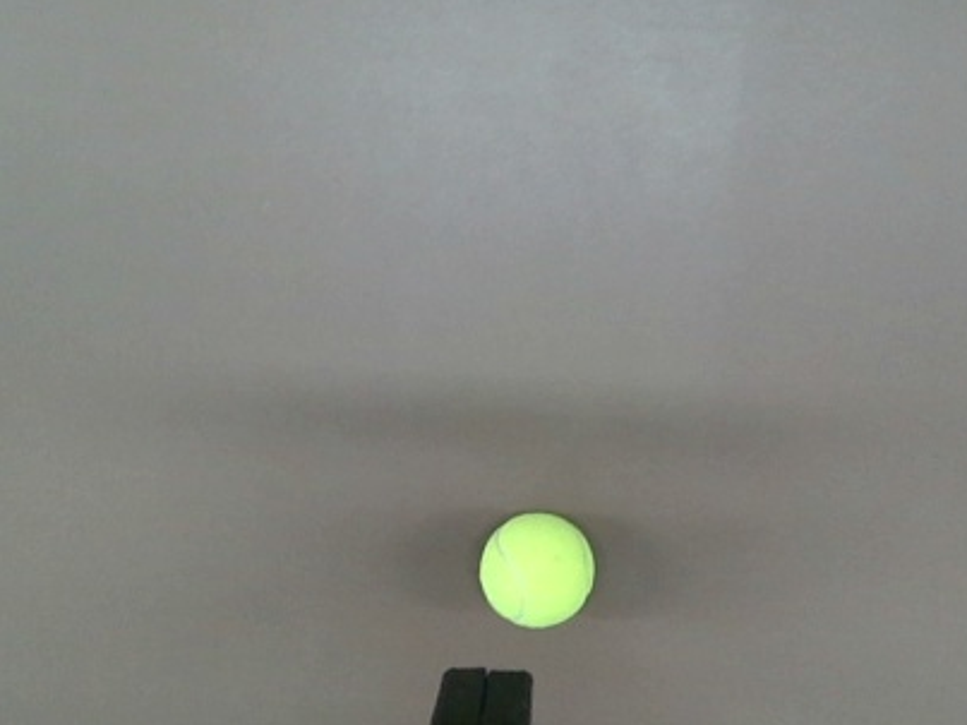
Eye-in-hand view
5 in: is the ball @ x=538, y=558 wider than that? No.
